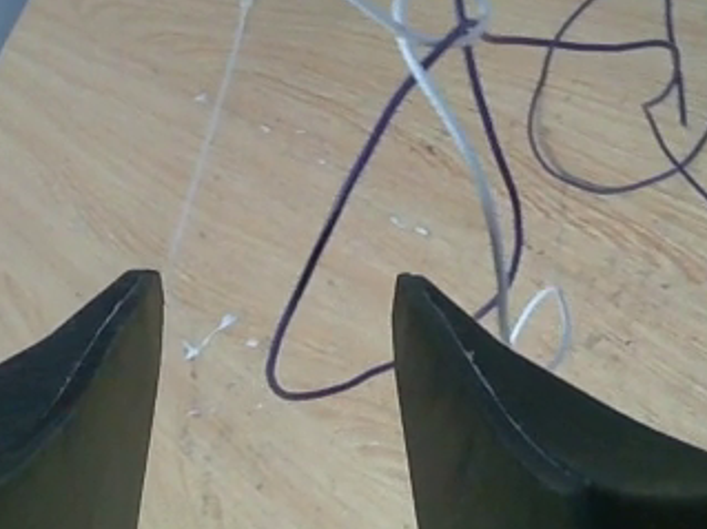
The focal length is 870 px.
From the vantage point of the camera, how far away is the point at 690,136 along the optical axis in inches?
13.70

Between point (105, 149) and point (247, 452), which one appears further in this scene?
point (105, 149)

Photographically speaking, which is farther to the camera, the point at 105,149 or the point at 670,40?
the point at 105,149

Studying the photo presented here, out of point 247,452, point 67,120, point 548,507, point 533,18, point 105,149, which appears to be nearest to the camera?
point 548,507

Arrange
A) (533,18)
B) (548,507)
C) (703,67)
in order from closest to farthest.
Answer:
(548,507) → (703,67) → (533,18)

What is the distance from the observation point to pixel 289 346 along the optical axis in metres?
0.440

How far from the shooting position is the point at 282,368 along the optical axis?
0.438 meters

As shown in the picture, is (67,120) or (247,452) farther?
(67,120)

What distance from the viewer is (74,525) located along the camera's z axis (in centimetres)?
9.4

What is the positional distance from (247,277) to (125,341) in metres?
0.354

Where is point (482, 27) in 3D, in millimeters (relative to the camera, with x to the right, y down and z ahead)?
(61, -117, 422)

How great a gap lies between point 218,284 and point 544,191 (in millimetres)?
194

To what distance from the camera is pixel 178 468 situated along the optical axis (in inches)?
18.11

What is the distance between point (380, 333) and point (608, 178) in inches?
4.91

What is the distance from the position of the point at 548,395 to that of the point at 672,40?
310 millimetres

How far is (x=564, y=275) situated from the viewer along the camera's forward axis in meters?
0.364

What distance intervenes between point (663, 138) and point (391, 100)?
144mm

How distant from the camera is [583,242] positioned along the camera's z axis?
0.363 meters

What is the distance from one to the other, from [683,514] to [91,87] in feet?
2.043

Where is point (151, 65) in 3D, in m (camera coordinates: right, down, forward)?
(-0.143, -0.139, 0.579)

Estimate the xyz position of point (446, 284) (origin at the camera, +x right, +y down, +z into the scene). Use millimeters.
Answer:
(39, 8, 396)

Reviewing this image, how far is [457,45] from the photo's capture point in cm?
42.2

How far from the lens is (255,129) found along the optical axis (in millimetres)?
500
